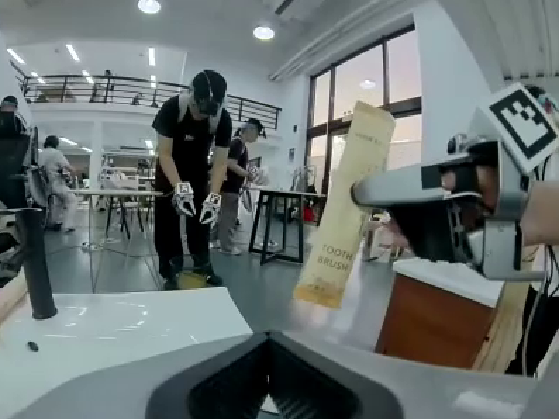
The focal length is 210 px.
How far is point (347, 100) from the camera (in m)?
4.526
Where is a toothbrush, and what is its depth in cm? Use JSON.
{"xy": [341, 210], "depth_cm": 19.3}
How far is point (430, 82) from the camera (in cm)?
255.4
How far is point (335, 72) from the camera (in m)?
4.755
